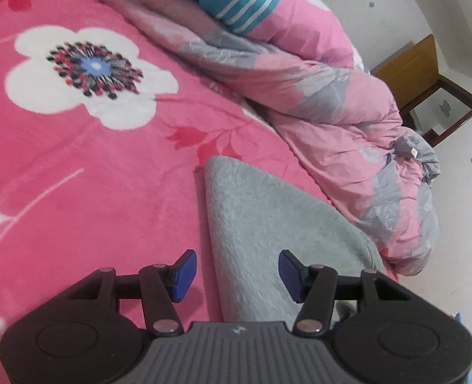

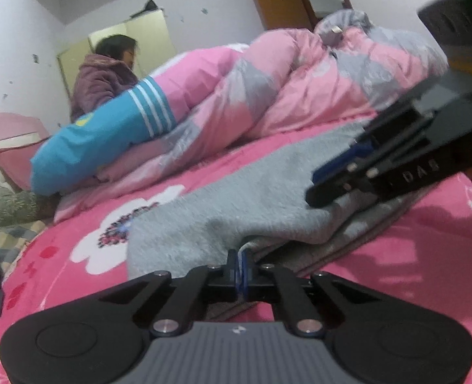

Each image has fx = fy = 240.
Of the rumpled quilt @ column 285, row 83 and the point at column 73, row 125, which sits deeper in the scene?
The rumpled quilt @ column 285, row 83.

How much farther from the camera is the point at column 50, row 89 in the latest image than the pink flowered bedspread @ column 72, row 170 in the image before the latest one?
1216mm.

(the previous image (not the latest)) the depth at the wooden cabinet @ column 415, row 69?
Around 1771mm.

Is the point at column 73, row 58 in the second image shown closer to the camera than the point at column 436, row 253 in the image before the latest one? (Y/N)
N.

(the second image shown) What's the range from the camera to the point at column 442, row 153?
Around 85mm.

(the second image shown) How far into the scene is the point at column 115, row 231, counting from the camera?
Around 394mm.

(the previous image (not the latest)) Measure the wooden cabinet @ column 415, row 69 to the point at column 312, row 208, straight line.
Around 2581mm.

